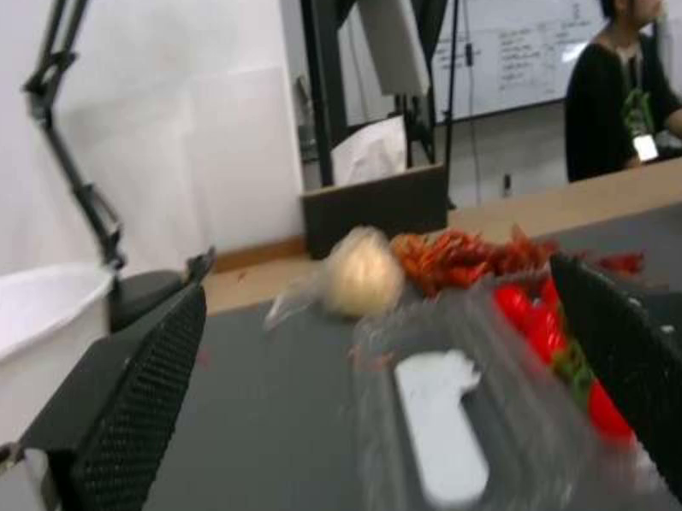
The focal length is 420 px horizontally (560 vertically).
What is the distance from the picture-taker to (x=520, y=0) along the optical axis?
96.60 inches

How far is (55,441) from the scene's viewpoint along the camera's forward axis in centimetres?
7.0

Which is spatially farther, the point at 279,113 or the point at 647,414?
the point at 279,113

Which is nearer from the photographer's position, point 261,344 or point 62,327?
point 62,327

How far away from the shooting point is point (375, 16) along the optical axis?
4.499 ft

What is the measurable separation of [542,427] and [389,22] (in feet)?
3.958

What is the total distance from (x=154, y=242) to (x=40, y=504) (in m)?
0.716

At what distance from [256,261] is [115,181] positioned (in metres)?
0.261

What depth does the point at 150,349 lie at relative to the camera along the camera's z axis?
0.092m

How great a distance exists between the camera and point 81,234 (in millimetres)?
709

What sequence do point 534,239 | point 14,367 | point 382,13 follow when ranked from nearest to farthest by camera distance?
1. point 14,367
2. point 534,239
3. point 382,13

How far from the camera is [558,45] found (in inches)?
100.24

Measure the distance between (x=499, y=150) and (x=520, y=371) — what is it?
2.811m

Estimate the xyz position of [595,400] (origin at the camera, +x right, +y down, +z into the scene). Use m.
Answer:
(0.139, 0.060, 0.228)

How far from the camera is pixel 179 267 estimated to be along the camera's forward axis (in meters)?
0.730

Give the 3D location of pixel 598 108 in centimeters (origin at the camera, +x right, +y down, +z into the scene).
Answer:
(112.8, -48.5, 180.8)

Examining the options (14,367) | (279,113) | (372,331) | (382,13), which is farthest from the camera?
(382,13)

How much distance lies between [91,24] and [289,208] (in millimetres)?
382

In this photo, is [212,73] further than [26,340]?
Yes

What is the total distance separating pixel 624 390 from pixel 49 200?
2.702 ft

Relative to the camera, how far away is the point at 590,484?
0.660 feet

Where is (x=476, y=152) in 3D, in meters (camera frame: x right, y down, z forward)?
(0.915, -0.521, 2.816)

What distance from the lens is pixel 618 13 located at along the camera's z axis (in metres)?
1.763
